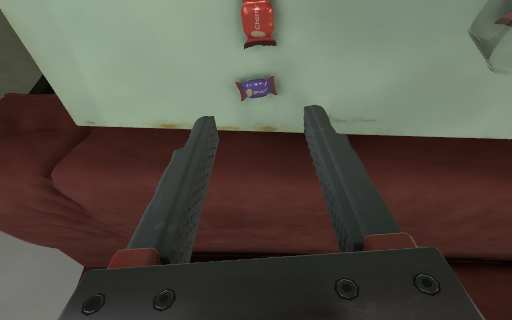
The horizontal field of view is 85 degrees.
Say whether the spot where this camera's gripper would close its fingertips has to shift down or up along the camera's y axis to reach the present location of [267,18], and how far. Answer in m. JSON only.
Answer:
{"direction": "up", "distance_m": 0.099}

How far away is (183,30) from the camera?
257 millimetres

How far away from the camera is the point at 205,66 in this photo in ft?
0.943

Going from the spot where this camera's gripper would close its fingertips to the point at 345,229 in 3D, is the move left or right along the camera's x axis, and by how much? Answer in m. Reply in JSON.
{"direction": "right", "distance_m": 0.025}

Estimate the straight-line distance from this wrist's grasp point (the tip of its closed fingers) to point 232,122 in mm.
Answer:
190

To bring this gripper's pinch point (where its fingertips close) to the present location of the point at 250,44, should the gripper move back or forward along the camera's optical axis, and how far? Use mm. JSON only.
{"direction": "forward", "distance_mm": 95}

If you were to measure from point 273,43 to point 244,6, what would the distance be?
43mm

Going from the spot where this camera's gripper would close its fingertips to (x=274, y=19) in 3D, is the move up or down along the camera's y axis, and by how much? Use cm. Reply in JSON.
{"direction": "up", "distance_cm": 10.4}

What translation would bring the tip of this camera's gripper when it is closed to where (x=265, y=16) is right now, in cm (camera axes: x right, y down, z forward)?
(0.6, -10.0, 6.9)

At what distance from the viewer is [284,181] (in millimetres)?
467

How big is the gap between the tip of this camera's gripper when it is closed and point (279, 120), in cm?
18.7

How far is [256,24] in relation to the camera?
24.0 cm

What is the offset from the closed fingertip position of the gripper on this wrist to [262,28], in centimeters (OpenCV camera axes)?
(0.3, -9.3, 7.7)

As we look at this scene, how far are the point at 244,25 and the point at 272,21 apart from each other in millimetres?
25

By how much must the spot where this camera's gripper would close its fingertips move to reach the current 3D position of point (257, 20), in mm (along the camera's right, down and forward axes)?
(-1, -97, 71)

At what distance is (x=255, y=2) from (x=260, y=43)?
0.037 m

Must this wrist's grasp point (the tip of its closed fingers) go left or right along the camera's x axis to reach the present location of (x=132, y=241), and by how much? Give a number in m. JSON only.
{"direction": "left", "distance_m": 0.040}

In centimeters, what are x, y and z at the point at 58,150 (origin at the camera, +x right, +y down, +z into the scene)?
(-34.1, -1.6, 48.2)

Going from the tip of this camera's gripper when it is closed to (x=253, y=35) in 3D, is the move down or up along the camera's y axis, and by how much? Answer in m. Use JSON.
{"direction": "up", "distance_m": 0.090}

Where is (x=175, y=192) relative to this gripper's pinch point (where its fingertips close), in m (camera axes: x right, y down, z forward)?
(-0.032, 0.034, -0.063)
